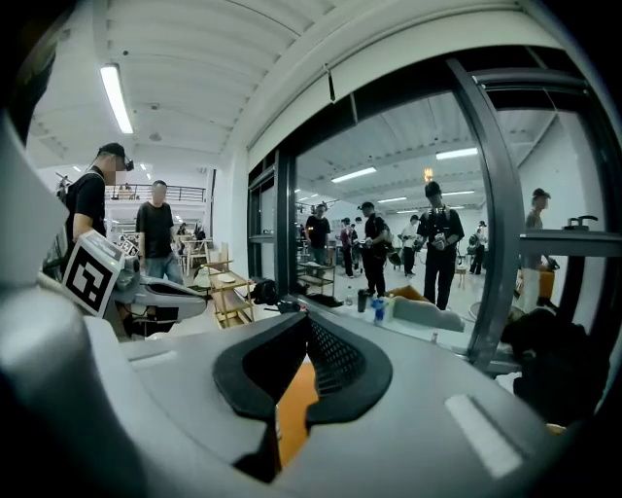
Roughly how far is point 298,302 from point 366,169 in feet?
9.765

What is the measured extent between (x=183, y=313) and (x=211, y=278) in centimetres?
151.7

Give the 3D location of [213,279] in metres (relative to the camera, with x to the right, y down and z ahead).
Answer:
(-0.982, 0.350, 1.323)

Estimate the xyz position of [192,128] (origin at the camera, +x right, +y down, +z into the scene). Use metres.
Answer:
(-1.949, -1.943, 1.666)

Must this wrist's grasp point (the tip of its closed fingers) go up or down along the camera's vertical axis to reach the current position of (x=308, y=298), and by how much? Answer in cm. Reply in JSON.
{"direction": "down", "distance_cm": 50.5}

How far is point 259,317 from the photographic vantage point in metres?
1.218

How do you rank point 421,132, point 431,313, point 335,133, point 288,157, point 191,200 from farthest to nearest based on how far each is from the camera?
point 191,200 → point 421,132 → point 288,157 → point 335,133 → point 431,313

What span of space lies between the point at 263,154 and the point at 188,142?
1.930 meters

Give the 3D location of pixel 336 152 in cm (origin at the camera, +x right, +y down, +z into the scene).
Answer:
(57.2, -198.0, 280.0)

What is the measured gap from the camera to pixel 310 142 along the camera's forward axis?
4.703 feet

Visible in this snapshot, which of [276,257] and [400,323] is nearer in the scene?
[400,323]

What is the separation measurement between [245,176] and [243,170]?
0.104 meters

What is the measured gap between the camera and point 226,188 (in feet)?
7.722

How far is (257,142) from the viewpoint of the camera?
1.870m

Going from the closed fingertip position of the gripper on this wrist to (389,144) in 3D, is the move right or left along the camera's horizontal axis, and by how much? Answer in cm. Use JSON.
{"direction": "right", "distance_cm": 156.1}

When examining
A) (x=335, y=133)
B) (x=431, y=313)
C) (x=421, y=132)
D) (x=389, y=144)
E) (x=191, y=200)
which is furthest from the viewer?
(x=191, y=200)

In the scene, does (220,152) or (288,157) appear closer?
(288,157)

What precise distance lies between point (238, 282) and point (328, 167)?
3442mm

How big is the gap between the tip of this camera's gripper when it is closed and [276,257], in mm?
1486

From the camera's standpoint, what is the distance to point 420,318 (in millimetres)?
958

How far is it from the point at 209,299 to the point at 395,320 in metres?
2.767

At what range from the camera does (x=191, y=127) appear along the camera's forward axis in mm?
1636

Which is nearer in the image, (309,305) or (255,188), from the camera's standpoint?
(309,305)

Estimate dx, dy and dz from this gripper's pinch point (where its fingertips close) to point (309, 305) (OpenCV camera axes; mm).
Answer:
(4, 522, 1228)

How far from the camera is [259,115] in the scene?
1410 mm

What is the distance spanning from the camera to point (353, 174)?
3158 mm

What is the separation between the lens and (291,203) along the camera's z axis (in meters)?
1.589
